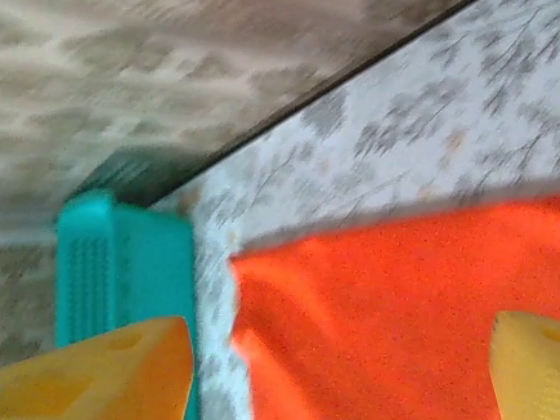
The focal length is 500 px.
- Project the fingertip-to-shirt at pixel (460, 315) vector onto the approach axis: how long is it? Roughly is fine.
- Only counting the approach direction, the shirt at pixel (460, 315) is forward of the fingertip plane by 159 mm.
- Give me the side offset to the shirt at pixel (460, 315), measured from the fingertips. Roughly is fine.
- The side-to-side move that centers the gripper on the shirt at pixel (460, 315) is 75 mm to the right.
